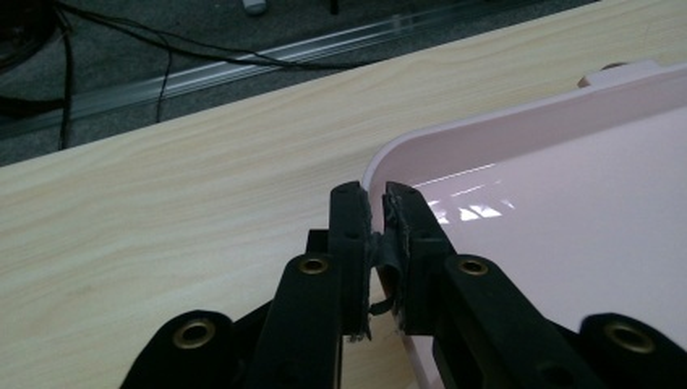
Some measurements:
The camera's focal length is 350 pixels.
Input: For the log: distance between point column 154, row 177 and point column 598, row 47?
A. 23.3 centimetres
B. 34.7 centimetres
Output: B. 34.7 centimetres
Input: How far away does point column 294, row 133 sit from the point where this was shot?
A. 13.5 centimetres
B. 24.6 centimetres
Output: B. 24.6 centimetres
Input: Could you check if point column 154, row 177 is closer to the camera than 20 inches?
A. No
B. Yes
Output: B. Yes
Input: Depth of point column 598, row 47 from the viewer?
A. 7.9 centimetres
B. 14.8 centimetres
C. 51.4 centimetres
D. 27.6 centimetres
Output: D. 27.6 centimetres
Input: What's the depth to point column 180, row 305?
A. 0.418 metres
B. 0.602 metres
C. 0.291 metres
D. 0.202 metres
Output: D. 0.202 metres
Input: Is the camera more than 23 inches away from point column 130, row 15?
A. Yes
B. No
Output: A. Yes
